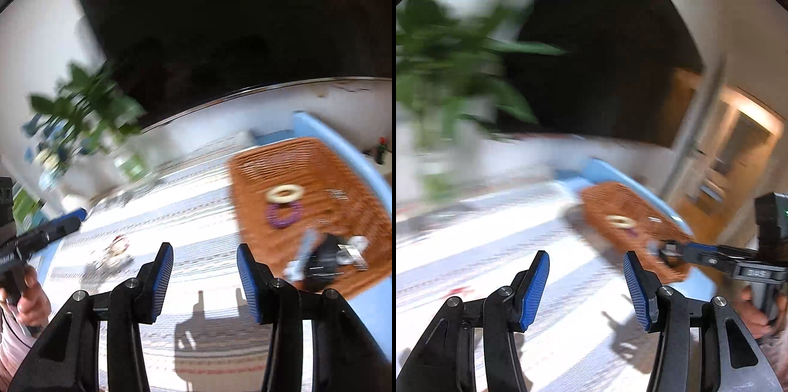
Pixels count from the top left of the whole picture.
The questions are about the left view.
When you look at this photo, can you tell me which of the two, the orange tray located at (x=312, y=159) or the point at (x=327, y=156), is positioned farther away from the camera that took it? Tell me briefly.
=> Farther: the orange tray located at (x=312, y=159)
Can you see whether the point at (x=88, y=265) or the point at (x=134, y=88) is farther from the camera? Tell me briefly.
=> The point at (x=88, y=265) is the farther one.
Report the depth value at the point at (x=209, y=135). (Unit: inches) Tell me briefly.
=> 20.1 inches from the camera.
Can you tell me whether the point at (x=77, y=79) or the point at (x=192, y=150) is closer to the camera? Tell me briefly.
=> The point at (x=77, y=79) is the nearer one.
